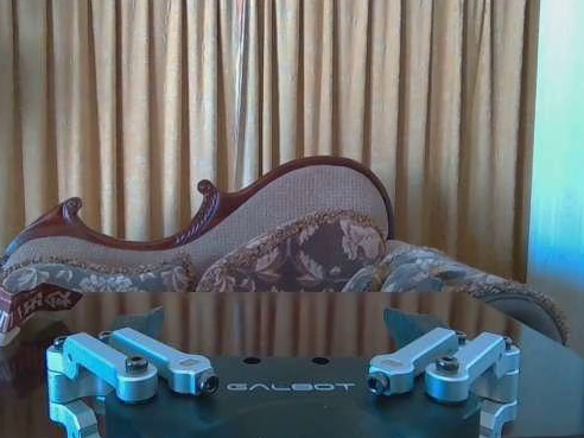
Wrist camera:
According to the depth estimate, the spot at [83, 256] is 1.8 m from the camera.
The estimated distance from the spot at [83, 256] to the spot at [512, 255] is 2.3 m.
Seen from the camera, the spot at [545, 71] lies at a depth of 2.2 m.
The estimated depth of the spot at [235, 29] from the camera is 2.4 m.
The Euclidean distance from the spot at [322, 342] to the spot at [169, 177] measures 2.0 m.
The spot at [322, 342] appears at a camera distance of 0.6 m.
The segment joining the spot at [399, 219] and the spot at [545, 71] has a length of 1.0 m.
